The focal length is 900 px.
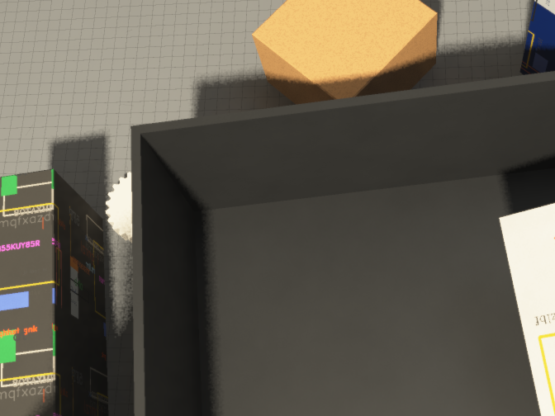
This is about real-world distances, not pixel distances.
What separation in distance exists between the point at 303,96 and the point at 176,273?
0.463 ft

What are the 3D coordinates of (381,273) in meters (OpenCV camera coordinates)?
(0.062, 0.039, 0.540)

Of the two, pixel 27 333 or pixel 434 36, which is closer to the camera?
pixel 27 333

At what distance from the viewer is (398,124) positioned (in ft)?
1.56

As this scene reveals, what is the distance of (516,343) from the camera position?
51.3cm

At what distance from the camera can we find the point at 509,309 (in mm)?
521

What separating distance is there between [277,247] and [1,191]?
0.16 m

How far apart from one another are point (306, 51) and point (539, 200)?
167 millimetres

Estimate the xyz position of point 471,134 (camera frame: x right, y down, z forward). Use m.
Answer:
(0.107, -0.041, 0.492)

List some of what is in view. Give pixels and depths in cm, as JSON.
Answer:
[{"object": "box", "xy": [346, 47], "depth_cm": 53.0}]

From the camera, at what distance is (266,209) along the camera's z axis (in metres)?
0.57

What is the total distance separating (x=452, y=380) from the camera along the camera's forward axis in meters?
0.51

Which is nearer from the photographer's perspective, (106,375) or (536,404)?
(536,404)

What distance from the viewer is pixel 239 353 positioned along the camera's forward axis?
536 mm

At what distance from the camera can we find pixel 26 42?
64.0 cm

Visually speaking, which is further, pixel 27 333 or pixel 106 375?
pixel 106 375

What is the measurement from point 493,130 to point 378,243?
0.339 ft

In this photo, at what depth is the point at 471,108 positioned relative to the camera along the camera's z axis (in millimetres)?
463
